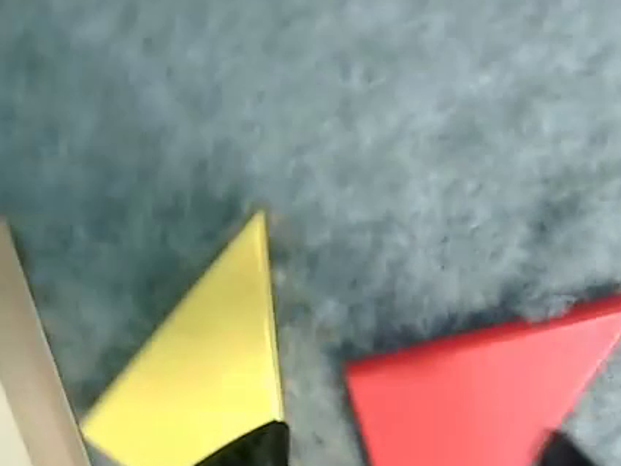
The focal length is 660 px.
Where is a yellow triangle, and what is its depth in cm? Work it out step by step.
Pixel: (200, 384)
Edges: (167, 319), (283, 418)
Size in the image = sqrt((283 - 167)^2 + (418 - 319)^2) = 153 px
Physical size ≈ 3.6 cm
Distance = focal length * physical size / size in the image = 660 * 3.6 / 153 = 15.5 cm
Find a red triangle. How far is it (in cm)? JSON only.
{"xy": [456, 412], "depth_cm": 15.6}
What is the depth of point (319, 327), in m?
0.158
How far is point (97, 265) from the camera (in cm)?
15.6
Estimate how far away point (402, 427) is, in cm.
15.7
